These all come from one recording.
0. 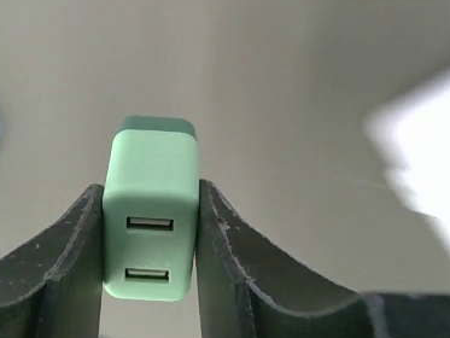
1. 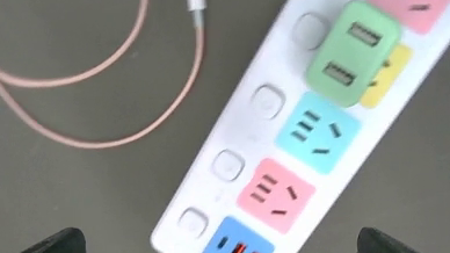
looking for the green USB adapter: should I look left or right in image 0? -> Left
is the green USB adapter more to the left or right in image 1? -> Right
